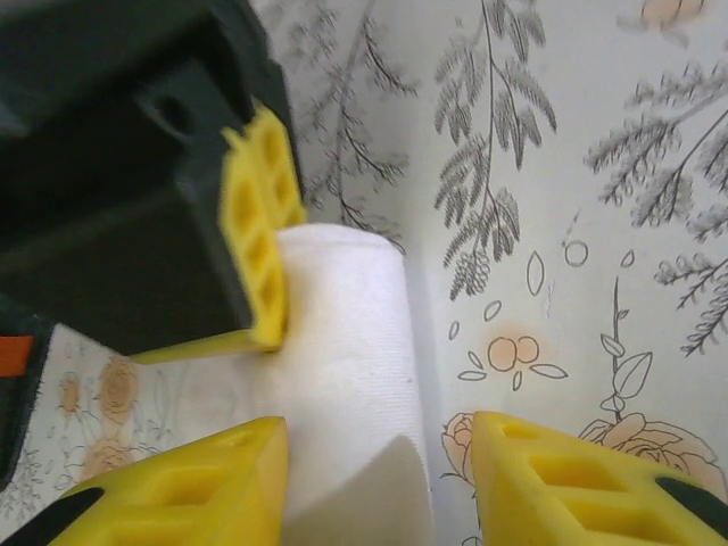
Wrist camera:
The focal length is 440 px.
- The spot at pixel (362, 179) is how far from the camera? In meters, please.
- about 0.153 m
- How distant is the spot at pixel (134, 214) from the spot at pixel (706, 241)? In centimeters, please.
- about 11.9 cm
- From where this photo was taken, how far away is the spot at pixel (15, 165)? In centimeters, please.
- about 7.2 cm
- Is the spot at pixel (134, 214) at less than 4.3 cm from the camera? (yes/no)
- no
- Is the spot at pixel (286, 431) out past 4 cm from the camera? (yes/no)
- yes
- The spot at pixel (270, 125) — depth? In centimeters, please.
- about 9.8 cm
